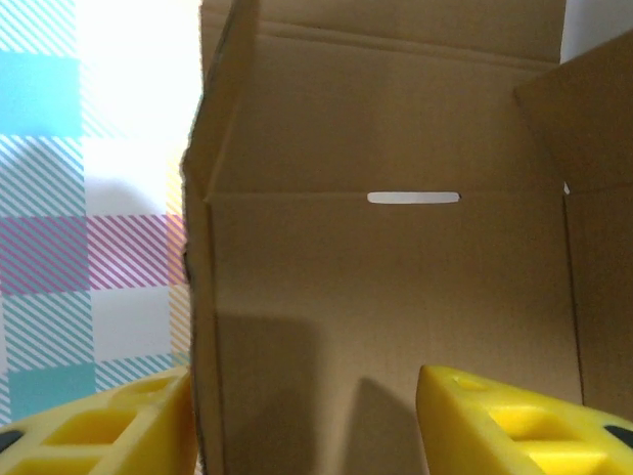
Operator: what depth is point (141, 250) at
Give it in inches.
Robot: That's 18.8 in.
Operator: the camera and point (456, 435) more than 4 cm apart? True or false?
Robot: True.
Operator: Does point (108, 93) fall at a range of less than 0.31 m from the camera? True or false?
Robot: False.
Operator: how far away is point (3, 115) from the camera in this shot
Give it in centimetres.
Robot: About 41.8 cm.
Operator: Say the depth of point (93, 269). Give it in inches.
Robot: It's roughly 18.2 in from the lens.
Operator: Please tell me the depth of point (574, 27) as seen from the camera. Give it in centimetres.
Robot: Maybe 17.0 cm.
